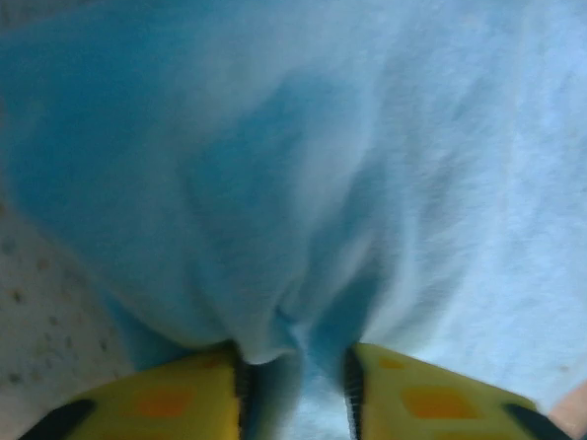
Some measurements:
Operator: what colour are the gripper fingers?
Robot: They're yellow with orange patches.
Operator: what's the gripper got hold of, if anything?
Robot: a bunched-up blue cloth
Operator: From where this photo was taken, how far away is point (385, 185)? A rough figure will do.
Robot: Somewhere near 91 mm.
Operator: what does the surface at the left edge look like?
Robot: It's a pale surface with dark speckles.
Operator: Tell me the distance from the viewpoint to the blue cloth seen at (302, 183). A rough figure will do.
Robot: About 81 mm.
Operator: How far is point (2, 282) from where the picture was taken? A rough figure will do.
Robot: It's roughly 66 mm from the lens.
